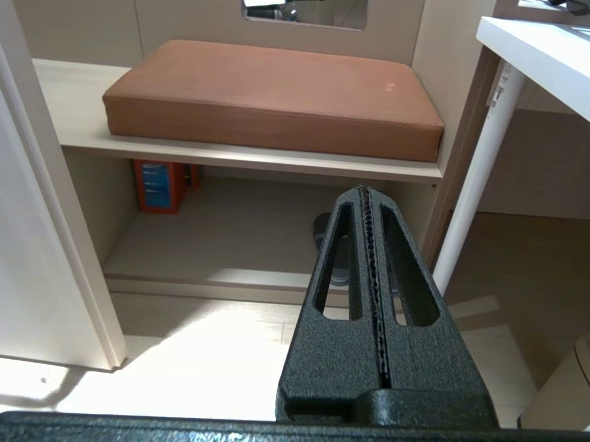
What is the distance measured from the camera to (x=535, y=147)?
130.8cm

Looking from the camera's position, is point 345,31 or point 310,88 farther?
point 345,31

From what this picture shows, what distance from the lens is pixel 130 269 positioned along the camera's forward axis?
104.4 centimetres

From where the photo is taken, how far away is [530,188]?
1406 mm

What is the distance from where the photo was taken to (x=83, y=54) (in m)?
1.179

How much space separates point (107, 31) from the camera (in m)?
1.138

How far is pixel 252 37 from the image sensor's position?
3.716 ft

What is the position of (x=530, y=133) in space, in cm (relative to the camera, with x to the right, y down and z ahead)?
(79.9, -29.7, 127.8)

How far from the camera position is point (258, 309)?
1034 mm

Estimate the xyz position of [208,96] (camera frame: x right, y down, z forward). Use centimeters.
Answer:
(-17.0, -24.4, 79.5)

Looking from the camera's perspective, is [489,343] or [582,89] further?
[489,343]

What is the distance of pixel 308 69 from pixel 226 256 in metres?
0.534

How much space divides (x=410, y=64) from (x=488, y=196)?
1.974 feet

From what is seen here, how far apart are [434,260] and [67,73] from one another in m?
1.057

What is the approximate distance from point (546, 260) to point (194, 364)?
1.115 meters

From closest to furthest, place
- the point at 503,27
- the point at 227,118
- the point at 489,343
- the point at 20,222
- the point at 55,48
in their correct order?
1. the point at 503,27
2. the point at 20,222
3. the point at 227,118
4. the point at 489,343
5. the point at 55,48

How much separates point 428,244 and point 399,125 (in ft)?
0.928

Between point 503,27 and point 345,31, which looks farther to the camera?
point 345,31

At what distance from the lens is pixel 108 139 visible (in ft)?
2.641

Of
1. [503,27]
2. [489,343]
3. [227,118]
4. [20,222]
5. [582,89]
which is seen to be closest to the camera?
[582,89]

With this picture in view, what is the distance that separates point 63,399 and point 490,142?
0.975 m

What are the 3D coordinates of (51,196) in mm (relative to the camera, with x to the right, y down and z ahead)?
(-367, -37, 623)

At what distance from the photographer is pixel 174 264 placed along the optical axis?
3.480 feet
